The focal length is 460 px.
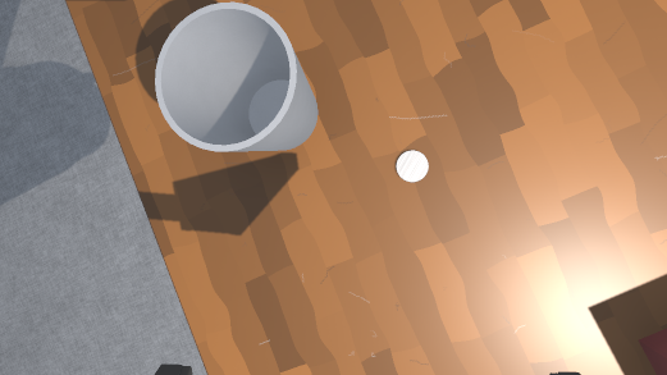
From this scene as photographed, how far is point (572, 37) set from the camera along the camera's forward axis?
0.869 ft

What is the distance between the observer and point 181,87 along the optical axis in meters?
0.228

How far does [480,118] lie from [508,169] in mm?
34

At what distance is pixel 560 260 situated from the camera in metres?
0.263

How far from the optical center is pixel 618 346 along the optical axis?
10.08 inches

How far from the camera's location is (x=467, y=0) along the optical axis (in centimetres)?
27.6

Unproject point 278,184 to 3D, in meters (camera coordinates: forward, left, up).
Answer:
(0.294, 0.035, 0.002)

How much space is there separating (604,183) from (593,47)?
77mm

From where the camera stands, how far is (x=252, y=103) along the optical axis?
29.5 cm

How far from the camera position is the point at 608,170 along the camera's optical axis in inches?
10.22

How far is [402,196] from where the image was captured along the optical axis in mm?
280

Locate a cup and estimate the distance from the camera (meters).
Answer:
(234, 82), 0.270 meters

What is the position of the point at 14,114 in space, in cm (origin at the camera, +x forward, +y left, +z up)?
(108.2, 73.9, 16.9)

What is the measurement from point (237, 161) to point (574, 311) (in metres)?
0.219

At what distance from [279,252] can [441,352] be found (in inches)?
4.49

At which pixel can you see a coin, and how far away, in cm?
(412, 165), 27.7 cm
